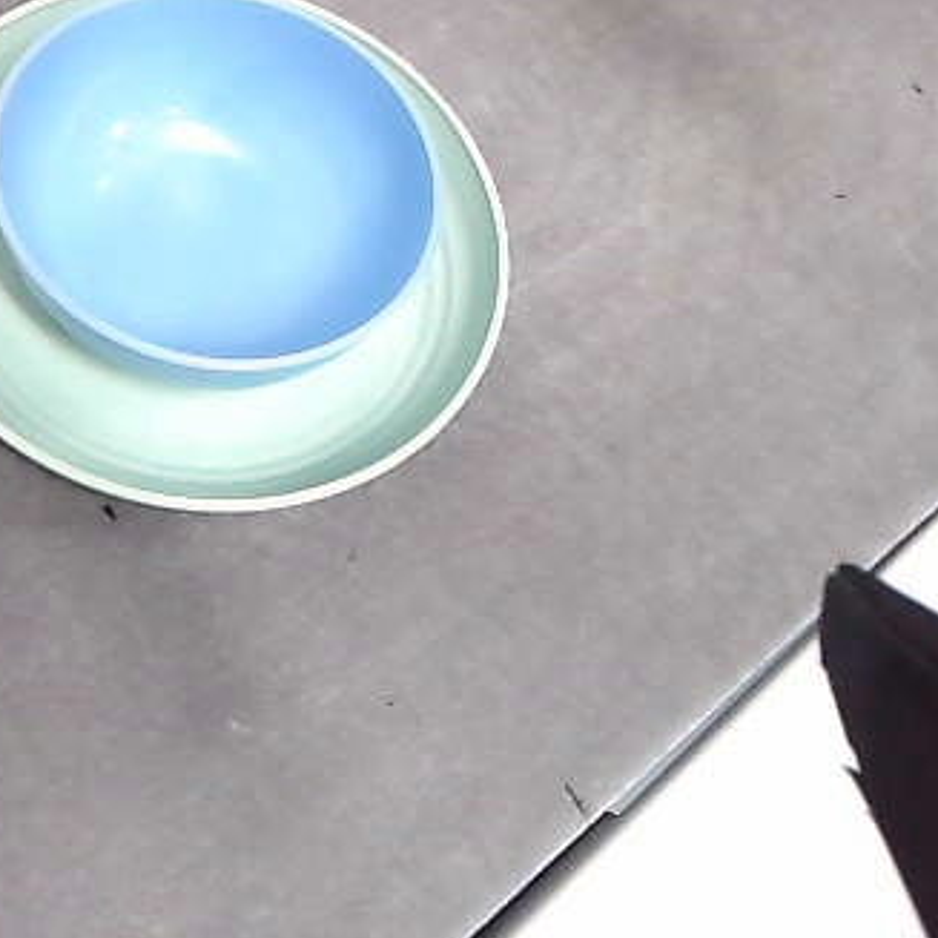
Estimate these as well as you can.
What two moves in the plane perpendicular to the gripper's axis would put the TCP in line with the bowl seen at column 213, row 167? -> 46mm to the left, 43mm down.
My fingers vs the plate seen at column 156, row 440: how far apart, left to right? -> 58mm to the left.
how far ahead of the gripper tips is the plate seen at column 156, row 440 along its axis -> Approx. 247mm.
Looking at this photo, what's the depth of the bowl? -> Approx. 444mm.
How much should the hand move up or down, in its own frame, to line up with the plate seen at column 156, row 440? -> 107mm down.
